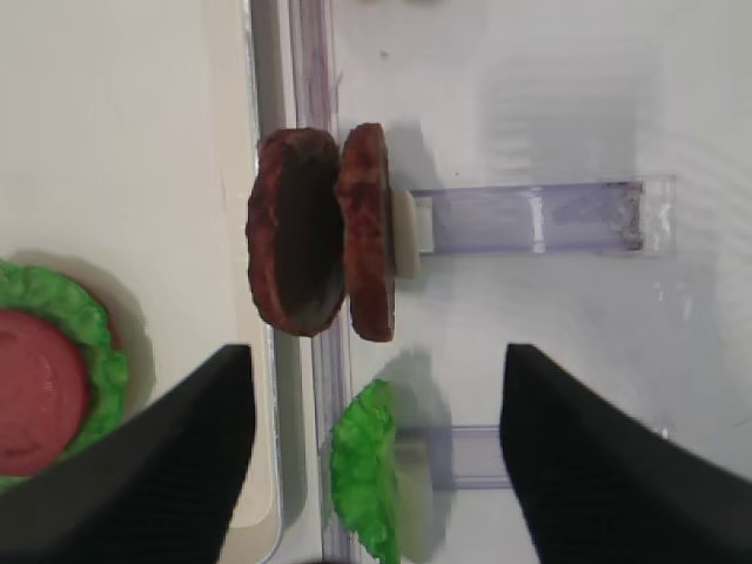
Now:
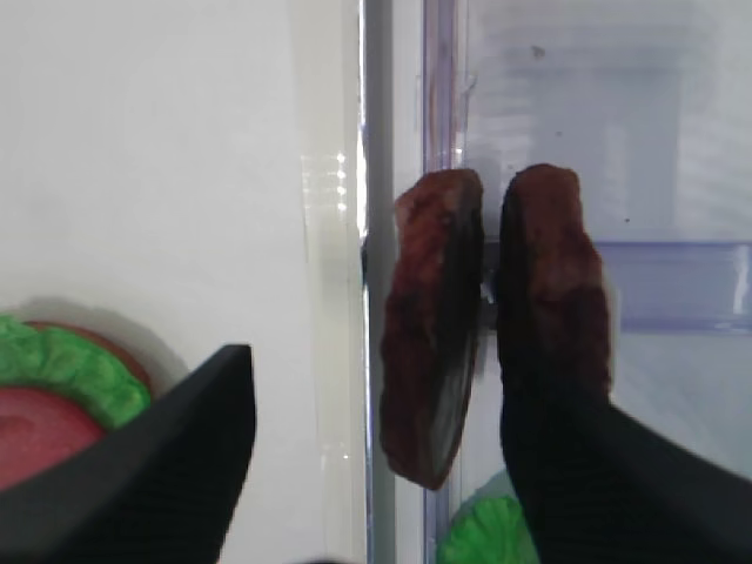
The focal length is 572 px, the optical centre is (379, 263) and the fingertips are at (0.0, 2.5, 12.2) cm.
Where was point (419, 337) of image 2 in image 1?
[267, 219]
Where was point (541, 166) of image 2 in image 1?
[364, 124]
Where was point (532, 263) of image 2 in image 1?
[340, 174]
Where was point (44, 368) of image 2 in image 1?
[24, 296]
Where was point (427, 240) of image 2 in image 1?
[271, 160]
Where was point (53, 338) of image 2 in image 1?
[32, 273]
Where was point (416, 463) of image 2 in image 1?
[272, 306]
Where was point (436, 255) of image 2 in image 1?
[277, 168]
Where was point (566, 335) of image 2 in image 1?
[353, 211]
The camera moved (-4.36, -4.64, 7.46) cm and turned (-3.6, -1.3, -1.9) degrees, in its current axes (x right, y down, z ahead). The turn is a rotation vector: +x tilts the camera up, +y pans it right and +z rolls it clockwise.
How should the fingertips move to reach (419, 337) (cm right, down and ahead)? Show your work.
Same point in image 1: (267, 219)
Lens distortion: small
With the camera's turn undone = (267, 219) rotated by (3.6, 1.3, 1.9) degrees = (282, 179)
Parallax in y = 179 - 337 = -158 px
Pixels from centre = 179 - 263 = -84 px
Depth = (focal length · move down - pixels from centre · move ahead) / parallax = (572 · (-4.64) - (-84) · 7.46) / (-158) = (-2654.08 - (-626.64)) / (-158) = -2027.44 / (-158) = 12.8 cm
Right of the camera = (x - centre x) · depth / focal length = (419 - 379) · 12.8 / 572 = 0.9 cm
Down from the camera = (y - centre y) · depth / focal length = (337 - 263) · 12.8 / 572 = 1.7 cm
Offset = (right, down, depth) - fingertips = (0.9, 1.7, 12.8) - (0.0, 2.5, 12.2) = (0.9, -0.8, 0.6) cm
Is that point where the fingertips would close? maybe
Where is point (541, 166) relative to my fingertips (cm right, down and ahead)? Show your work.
Same point in image 1: (364, 124)
Lens distortion: small
With the camera's turn undone = (364, 124) rotated by (3.6, 1.3, 1.9) degrees = (382, 85)
Parallax in x = 382 - 541 = -159 px
Pixels from centre = 382 - 379 = 3 px
Depth = (focal length · move right - pixels from centre · move ahead) / parallax = (572 · (-4.36) - 3 · 7.46) / (-159) = (-2493.92 - 22.38) / (-159) = -2516.3 / (-159) = 15.8 cm
Right of the camera = (x - centre x) · depth / focal length = (541 - 379) · 15.8 / 572 = 4.5 cm
Down from the camera = (y - centre y) · depth / focal length = (166 - 263) · 15.8 / 572 = -2.7 cm
Offset = (right, down, depth) - fingertips = (4.5, -2.7, 15.8) - (0.0, 2.5, 12.2) = (4.5, -5.2, 3.6) cm
Is that point where the fingertips would close? no
